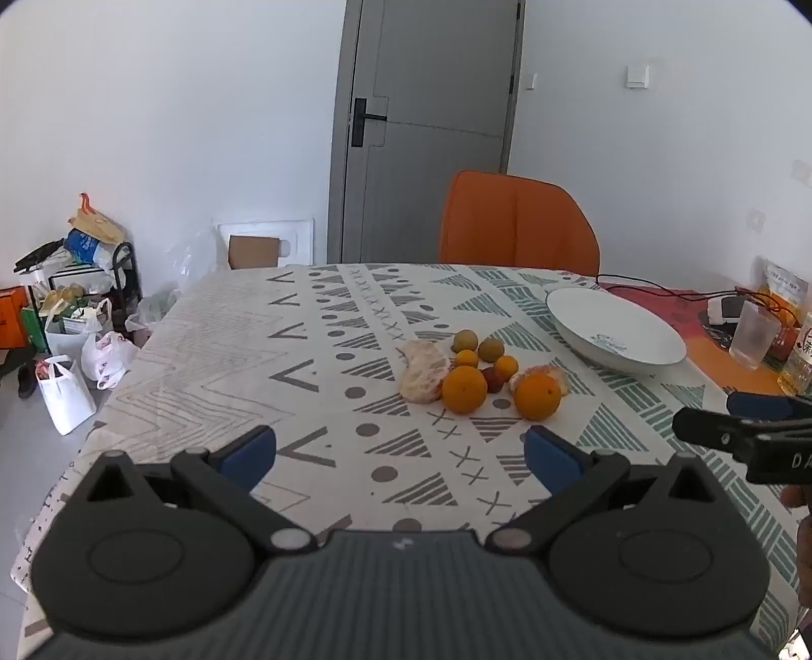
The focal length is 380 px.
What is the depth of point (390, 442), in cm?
27.8
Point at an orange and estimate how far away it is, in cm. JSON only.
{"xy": [463, 390], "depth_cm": 30.3}
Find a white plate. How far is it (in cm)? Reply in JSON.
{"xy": [607, 328], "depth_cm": 47.4}
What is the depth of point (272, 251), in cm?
164.6
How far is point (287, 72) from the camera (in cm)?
129.6
